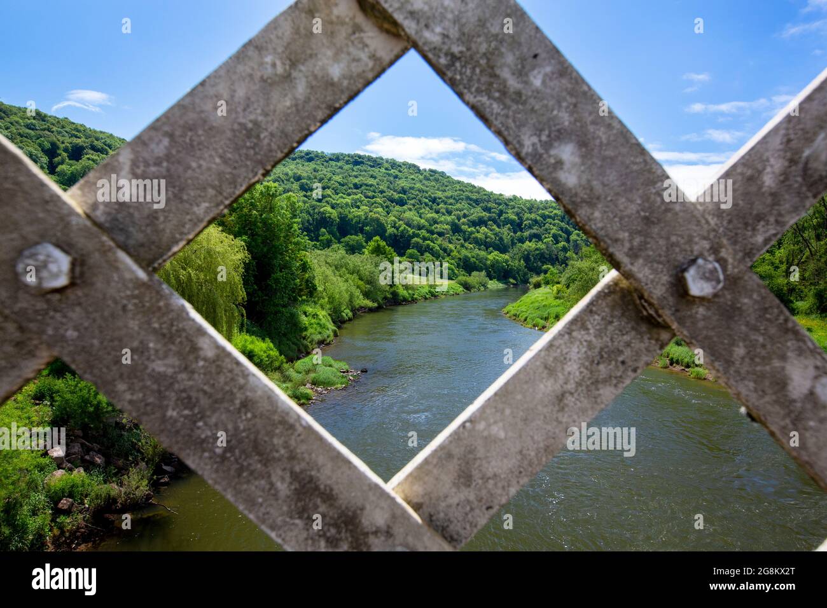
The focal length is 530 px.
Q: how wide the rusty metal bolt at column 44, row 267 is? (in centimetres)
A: roughly 2.8cm
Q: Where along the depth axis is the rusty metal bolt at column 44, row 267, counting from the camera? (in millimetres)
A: 268mm from the camera.
